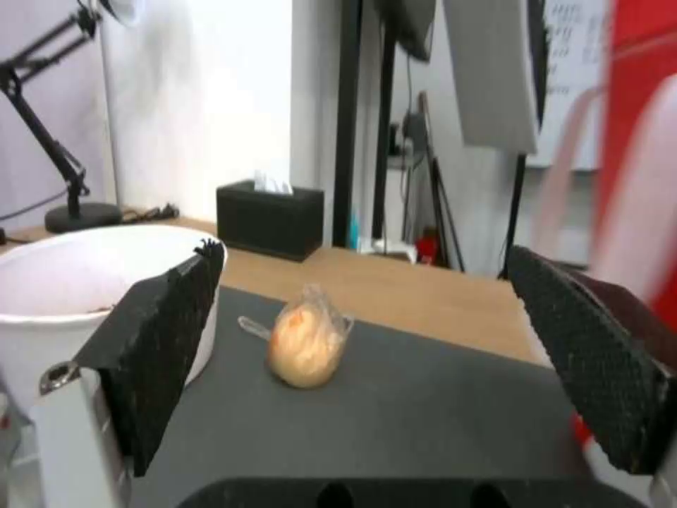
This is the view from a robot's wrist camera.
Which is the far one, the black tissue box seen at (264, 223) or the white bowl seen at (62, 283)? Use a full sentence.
In this photo, of the black tissue box seen at (264, 223) and the white bowl seen at (62, 283), the more distant one is the black tissue box.
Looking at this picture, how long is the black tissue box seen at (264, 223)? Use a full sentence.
A ruler laid along the black tissue box seen at (264, 223) would read about 8.8 in.
